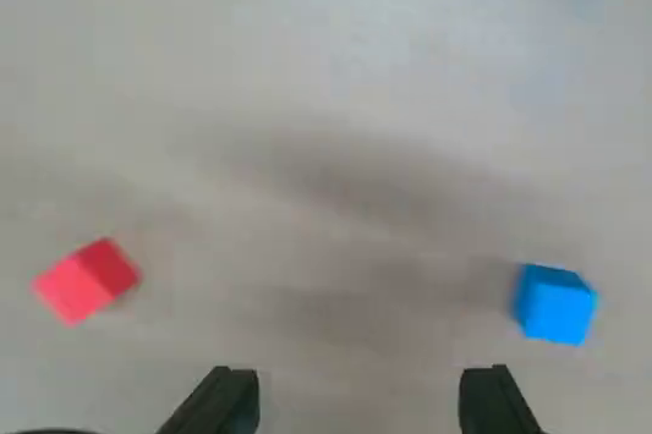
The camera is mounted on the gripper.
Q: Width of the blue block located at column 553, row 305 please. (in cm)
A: About 5.4 centimetres across.
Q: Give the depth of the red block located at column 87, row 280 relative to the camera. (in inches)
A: Its depth is about 10.6 inches.
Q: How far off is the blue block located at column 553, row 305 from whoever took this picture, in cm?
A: Close to 27.6 centimetres.
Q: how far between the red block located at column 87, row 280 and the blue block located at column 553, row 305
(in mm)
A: Roughly 270 millimetres.
